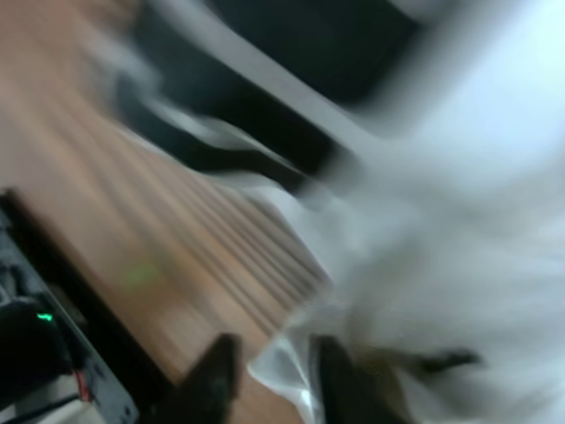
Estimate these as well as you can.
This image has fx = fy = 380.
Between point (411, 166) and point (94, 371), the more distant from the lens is point (94, 371).
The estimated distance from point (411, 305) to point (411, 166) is 5 centimetres.
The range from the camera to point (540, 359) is 11 centimetres.
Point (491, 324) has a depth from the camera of 12 centimetres.
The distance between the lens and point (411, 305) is 13 centimetres.
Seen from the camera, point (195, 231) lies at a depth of 20 centimetres.
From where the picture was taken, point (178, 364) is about 25 centimetres away.
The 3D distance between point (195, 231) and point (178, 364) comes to 11 centimetres.
